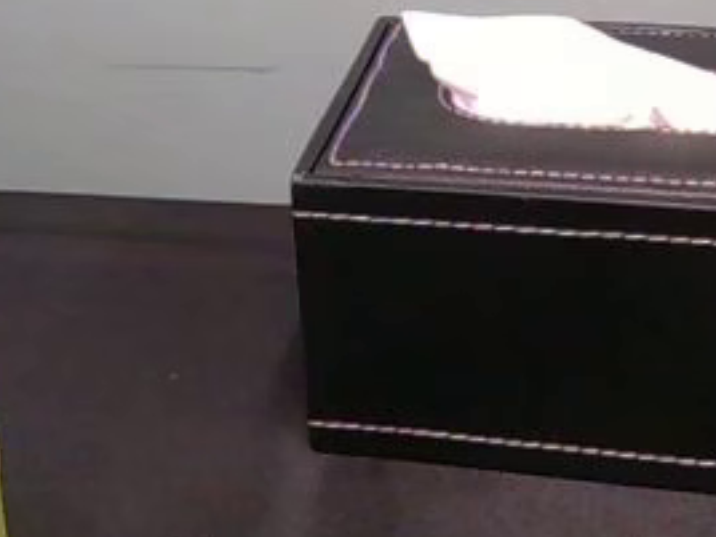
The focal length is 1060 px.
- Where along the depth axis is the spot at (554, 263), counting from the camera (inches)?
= 10.7
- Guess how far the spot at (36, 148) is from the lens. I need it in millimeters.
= 779
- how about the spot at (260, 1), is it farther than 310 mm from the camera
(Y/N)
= Y
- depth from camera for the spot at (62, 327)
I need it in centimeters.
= 38.7
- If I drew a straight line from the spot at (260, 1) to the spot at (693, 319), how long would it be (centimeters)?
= 47.3
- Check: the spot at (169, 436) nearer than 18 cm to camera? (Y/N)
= N
